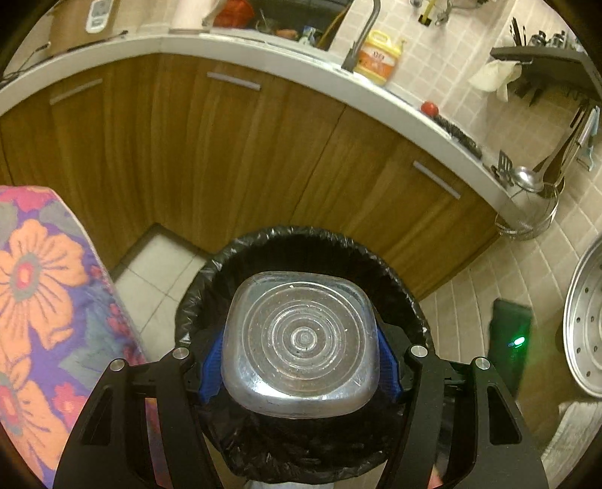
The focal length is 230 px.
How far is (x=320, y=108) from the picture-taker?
0.404 m

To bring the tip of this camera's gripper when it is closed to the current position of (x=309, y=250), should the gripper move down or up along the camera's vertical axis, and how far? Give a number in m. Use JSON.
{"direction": "up", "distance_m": 0.033}

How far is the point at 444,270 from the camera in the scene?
23.14 inches

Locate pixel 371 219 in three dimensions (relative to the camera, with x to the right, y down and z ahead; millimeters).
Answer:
(174, -73, 556)

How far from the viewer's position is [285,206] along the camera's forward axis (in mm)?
605

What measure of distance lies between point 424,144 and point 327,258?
1.034ft

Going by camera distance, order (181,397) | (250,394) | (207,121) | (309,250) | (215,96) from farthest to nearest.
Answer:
(207,121)
(215,96)
(309,250)
(250,394)
(181,397)

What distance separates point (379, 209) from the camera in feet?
1.736

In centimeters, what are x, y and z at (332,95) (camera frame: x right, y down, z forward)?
(6.0, -29.4, 37.0)

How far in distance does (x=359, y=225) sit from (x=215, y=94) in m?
0.486

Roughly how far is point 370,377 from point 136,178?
0.826 meters

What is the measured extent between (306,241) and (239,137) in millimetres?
375

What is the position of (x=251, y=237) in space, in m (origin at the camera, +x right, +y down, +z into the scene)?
(-0.051, -0.012, 0.236)

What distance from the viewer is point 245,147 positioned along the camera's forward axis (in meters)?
0.512

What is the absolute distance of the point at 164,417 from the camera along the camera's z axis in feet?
0.140

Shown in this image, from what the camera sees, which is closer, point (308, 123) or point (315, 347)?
point (315, 347)

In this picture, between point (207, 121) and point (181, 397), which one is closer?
point (181, 397)

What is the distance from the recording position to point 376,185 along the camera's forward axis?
0.487 m

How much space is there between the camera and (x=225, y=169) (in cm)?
57.3

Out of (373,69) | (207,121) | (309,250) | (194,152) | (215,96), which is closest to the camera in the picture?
(309,250)

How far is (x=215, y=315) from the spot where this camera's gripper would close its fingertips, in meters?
0.107

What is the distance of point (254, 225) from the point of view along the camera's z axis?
2.253 ft

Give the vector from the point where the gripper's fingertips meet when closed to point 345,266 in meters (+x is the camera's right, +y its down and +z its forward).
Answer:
(0.058, -0.012, 0.166)

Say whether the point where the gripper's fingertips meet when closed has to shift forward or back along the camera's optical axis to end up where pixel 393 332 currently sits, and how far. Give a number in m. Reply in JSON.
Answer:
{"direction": "back", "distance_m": 0.042}

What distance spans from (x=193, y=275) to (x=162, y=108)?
64.3 centimetres

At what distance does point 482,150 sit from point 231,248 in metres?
0.926

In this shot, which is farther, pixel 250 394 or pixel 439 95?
pixel 439 95
